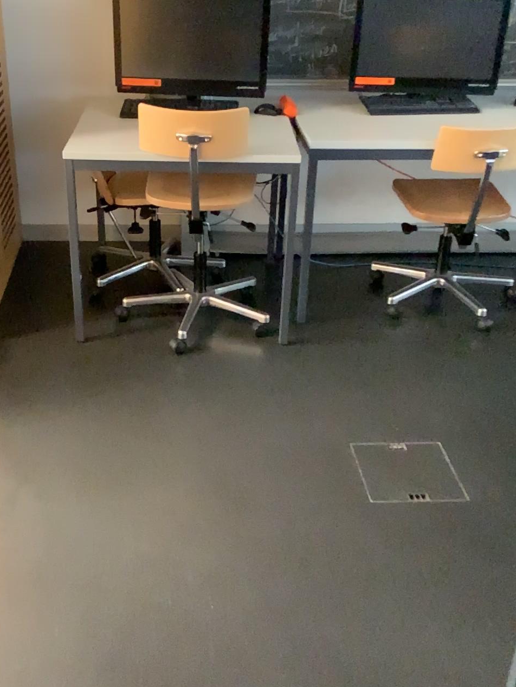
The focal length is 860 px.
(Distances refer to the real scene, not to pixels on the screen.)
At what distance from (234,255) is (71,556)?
2.01 metres

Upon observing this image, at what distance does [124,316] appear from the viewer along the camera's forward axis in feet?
11.1

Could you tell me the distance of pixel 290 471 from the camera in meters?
2.56

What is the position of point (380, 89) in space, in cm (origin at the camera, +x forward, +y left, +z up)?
(347, -49, 103)

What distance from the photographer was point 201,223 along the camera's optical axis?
4070mm

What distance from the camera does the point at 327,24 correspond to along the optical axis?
3561 millimetres

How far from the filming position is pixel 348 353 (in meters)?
3.22

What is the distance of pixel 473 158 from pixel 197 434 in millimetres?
1439

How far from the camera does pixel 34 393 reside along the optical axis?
9.35ft

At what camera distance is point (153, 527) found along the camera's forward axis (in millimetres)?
2301

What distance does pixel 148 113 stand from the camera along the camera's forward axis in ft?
9.50

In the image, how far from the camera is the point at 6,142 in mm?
3429

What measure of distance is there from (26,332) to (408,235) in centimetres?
188

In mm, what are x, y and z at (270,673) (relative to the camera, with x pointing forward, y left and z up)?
(1905, -26, -717)

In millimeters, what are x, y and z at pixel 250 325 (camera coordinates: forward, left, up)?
(3300, 30, 72)

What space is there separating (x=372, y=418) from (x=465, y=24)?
1.64 meters

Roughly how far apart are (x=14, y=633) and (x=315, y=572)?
74 cm

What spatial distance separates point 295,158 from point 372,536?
131cm
